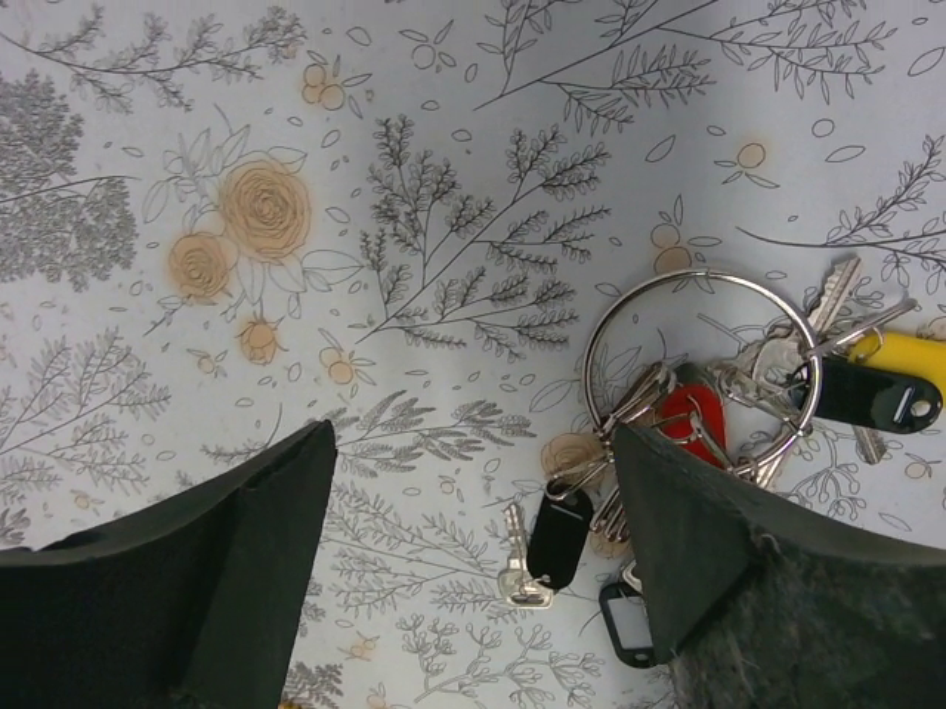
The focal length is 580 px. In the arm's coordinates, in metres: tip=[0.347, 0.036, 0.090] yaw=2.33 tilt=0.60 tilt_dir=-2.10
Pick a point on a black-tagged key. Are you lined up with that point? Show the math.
Black-tagged key: at (556, 545)
Going straight down, the gripper lands at: (517, 347)
Gap right in the picture ≈ 0.019 m
Gap up in the picture ≈ -0.087 m
Picture right, in the arm's axes = (cos(yaw), sin(yaw)) = (cos(2.33), sin(2.33)) = (-0.688, 0.725)
Picture up, in the arm's axes = (-sin(yaw), cos(yaw)) = (-0.725, -0.688)
Move = gap right * picture right + gap up * picture up = 0.019 * (-0.688, 0.725) + (-0.087) * (-0.725, -0.688) = (0.050, 0.074) m
New position = tip + move = (0.347, 0.036) + (0.050, 0.074) = (0.397, 0.110) m
Length of the move = sqrt(0.050^2 + 0.074^2) = 0.089 m
Lined up (within 0.02 m)? 0.089 >= 0.02, so no
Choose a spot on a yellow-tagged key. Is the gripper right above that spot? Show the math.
Yellow-tagged key: at (908, 355)
Going straight down, the gripper lands at: (517, 347)
Gap right in the picture ≈ 0.136 m
Gap up in the picture ≈ 0.005 m
Picture right, in the arm's axes = (cos(yaw), sin(yaw)) = (cos(2.33), sin(2.33)) = (-0.688, 0.725)
Picture up, in the arm's axes = (-sin(yaw), cos(yaw)) = (-0.725, -0.688)
Move = gap right * picture right + gap up * picture up = 0.136 * (-0.688, 0.725) + 0.005 * (-0.725, -0.688) = (-0.097, 0.095) m
New position = tip + move = (0.347, 0.036) + (-0.097, 0.095) = (0.250, 0.131) m
Length of the move = sqrt((-0.097)^2 + 0.095^2) = 0.136 m
Lined up (within 0.02 m)? 0.136 >= 0.02, so no
